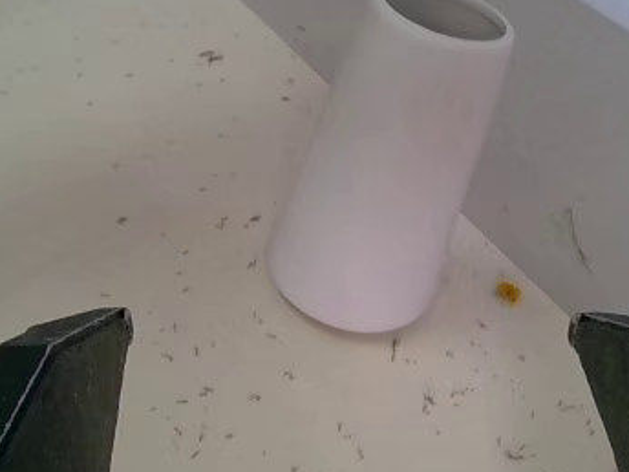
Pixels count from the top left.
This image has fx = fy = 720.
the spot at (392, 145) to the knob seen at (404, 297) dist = Not in frame
